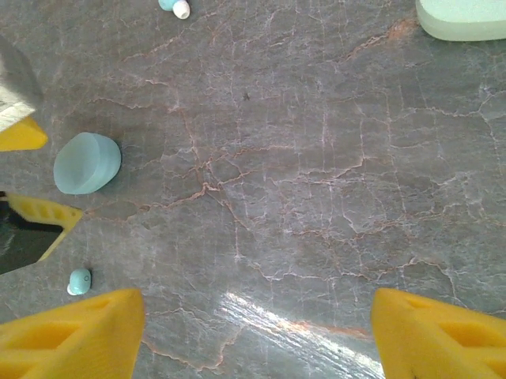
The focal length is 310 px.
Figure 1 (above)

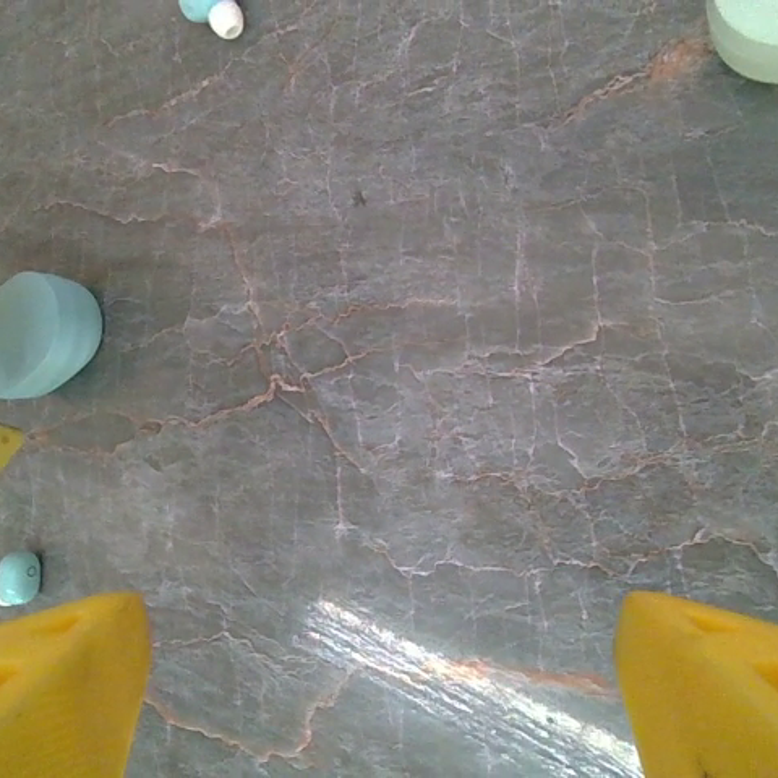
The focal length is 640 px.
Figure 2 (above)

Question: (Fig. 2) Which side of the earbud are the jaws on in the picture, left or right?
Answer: right

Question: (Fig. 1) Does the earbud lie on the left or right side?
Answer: left

